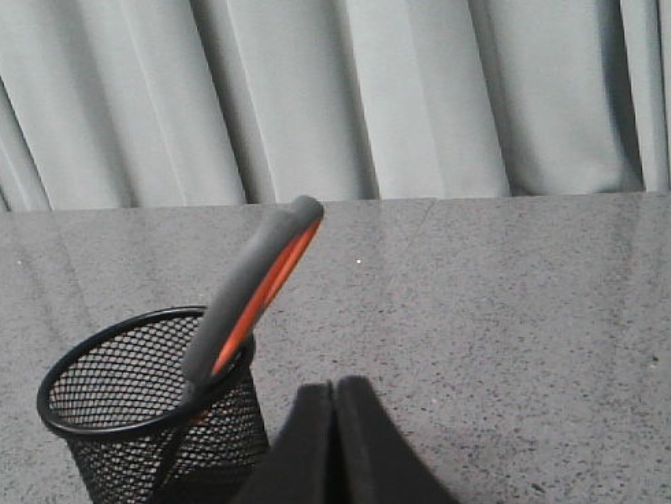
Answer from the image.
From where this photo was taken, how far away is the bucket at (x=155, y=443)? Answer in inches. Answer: 9.5 in
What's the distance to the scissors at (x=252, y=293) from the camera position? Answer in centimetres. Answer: 19.9 cm
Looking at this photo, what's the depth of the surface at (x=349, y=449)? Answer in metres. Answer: 0.088 m
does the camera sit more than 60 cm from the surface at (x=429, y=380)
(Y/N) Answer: N
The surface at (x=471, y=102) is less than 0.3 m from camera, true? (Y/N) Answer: N
